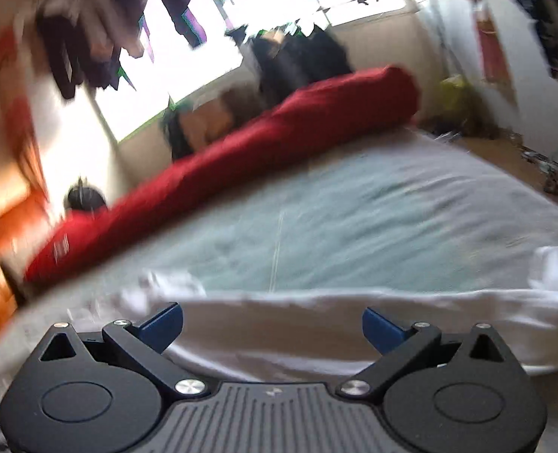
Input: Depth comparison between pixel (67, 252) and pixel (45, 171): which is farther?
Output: pixel (45, 171)
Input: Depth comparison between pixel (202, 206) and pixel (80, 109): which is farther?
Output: pixel (80, 109)
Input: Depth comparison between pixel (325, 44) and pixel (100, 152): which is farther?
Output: pixel (100, 152)
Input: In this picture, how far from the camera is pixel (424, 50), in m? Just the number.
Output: 1.95
